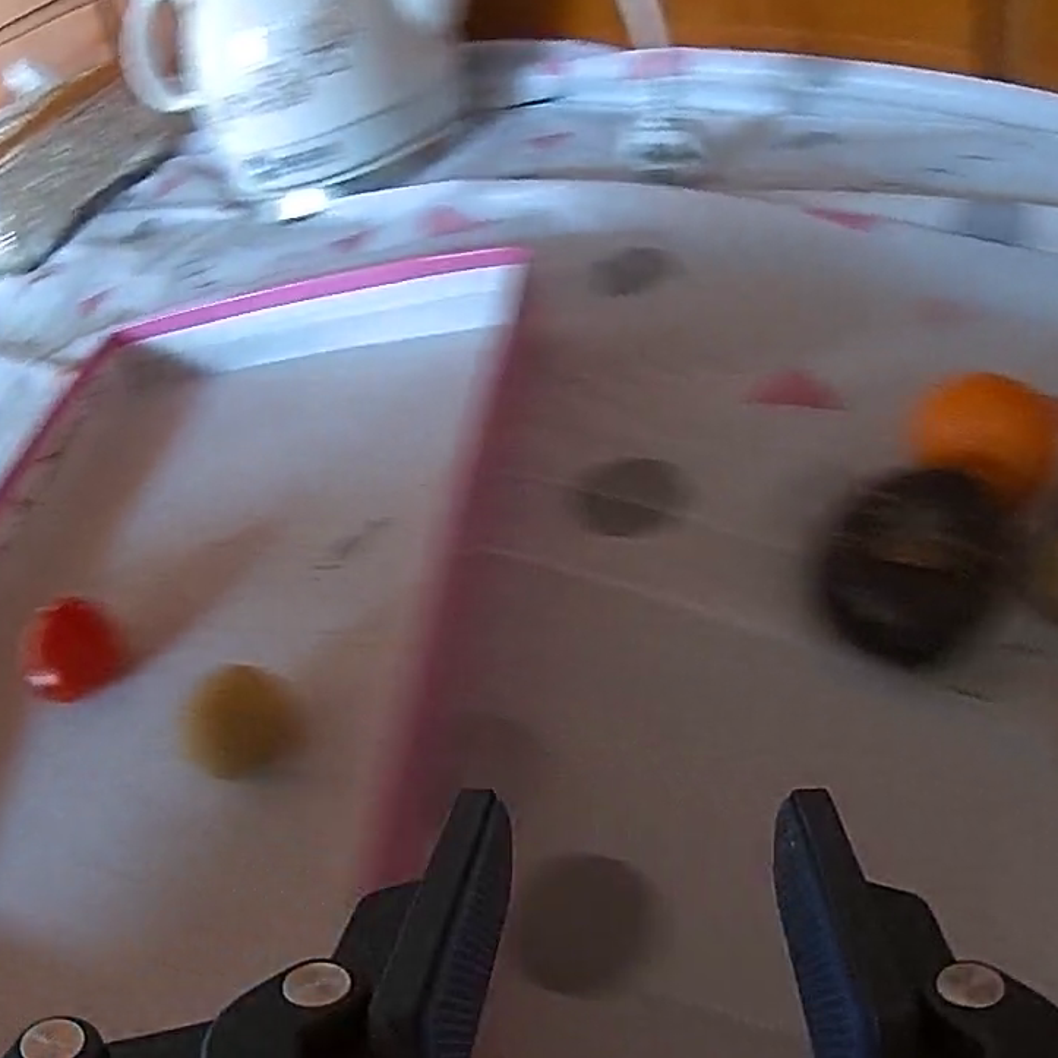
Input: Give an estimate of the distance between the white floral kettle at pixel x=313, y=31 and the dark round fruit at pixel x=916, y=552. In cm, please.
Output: 38.4
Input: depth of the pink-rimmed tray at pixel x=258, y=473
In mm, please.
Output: 278
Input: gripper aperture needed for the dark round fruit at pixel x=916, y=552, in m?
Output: 0.040
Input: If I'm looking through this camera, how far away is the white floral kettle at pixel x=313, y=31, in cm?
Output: 36.6
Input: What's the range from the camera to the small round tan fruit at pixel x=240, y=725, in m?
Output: 0.187
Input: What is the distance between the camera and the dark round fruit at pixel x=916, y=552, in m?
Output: 0.196
